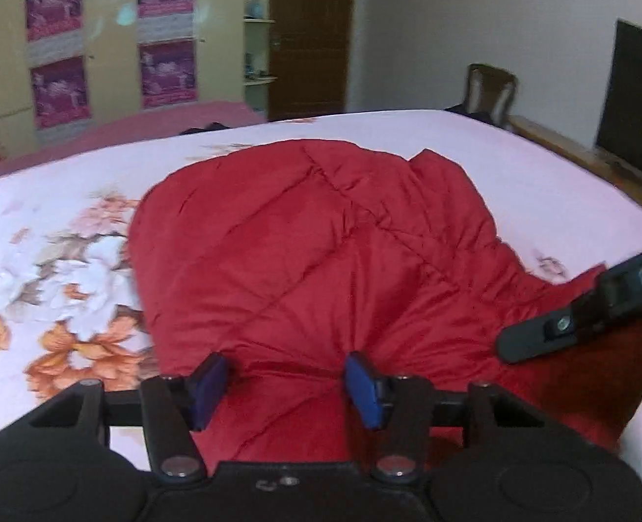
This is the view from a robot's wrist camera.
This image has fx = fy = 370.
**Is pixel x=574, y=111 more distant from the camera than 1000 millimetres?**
yep

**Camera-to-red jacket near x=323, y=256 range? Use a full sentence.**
The range from the camera to the red jacket near x=323, y=256 is 171 millimetres.

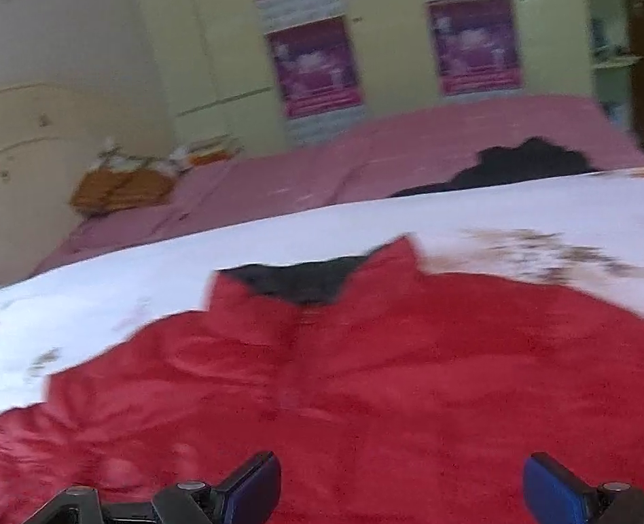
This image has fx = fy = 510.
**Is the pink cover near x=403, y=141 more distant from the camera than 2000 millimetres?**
nope

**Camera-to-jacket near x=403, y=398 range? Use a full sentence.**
The range from the camera to the jacket near x=403, y=398 is 285 millimetres.

